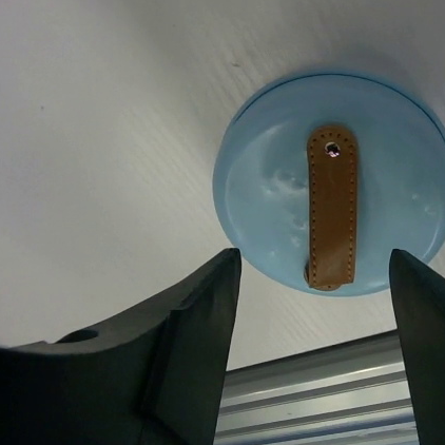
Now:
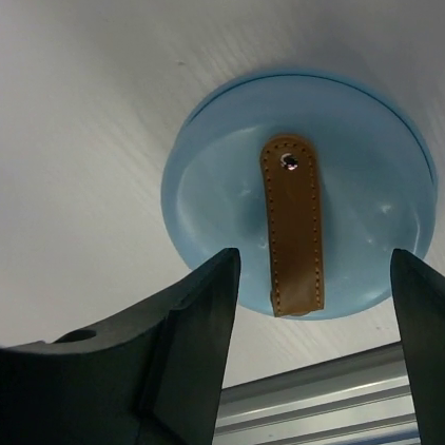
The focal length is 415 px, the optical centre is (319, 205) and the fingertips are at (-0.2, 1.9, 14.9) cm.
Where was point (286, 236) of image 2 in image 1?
[325, 215]
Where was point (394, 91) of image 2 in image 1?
[422, 89]
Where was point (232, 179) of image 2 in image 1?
[278, 167]
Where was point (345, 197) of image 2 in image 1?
[380, 183]
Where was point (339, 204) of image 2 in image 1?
[374, 188]
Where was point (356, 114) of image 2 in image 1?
[391, 109]
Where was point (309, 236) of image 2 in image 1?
[346, 216]
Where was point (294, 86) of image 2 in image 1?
[336, 84]
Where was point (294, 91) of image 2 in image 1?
[337, 88]
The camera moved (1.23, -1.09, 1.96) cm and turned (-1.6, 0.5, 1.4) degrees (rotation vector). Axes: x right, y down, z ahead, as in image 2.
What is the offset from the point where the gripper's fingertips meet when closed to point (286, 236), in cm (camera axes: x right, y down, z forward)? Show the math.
Same point in image 1: (325, 215)
Lens distortion: small
With the camera's turn undone = (325, 215) rotated by (1.6, -0.5, -1.4) degrees = (321, 203)
Shift in x = 321 - 286 = 35 px
Pixels from centre = 321 - 319 = 2 px
Depth = (focal length * move right - pixels from centre * move ahead) / shift = (415 * 1.23 - 2 * 1.96) / 35 = (510.45 - 3.92) / 35 = 506.53 / 35 = 14.5 cm
Right of the camera = (x - centre x) * depth / focal length = (286 - 319) * 14.5 / 415 = -1.2 cm
Down from the camera = (y - centre y) * depth / focal length = (236 - 205) * 14.5 / 415 = 1.1 cm
From the fingertips = (right, down, depth) - fingertips = (-1.2, 1.1, 14.5) - (-0.2, 1.9, 14.9) = (-1.0, -0.8, -0.4) cm
Would the fingertips close on that exact spot? yes
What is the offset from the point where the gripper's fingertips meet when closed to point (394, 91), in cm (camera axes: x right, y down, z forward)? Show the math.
Same point in image 1: (422, 89)
Lens distortion: small
With the camera's turn undone = (422, 89) rotated by (1.6, -0.5, -1.4) degrees = (416, 74)
Shift in x = 416 - 394 = 22 px
Pixels from centre = 416 - 319 = 97 px
Depth = (focal length * move right - pixels from centre * move ahead) / shift = (415 * 1.23 - 97 * 1.96) / 22 = (510.45 - 190.12) / 22 = 320.33 / 22 = 14.6 cm
Right of the camera = (x - centre x) * depth / focal length = (394 - 319) * 14.6 / 415 = 2.6 cm
Down from the camera = (y - centre y) * depth / focal length = (91 - 205) * 14.6 / 415 = -4.0 cm
From the fingertips = (right, down, depth) - fingertips = (2.6, -4.0, 14.6) - (-0.2, 1.9, 14.9) = (2.8, -5.9, -0.3) cm
Would the fingertips close on that exact spot? no
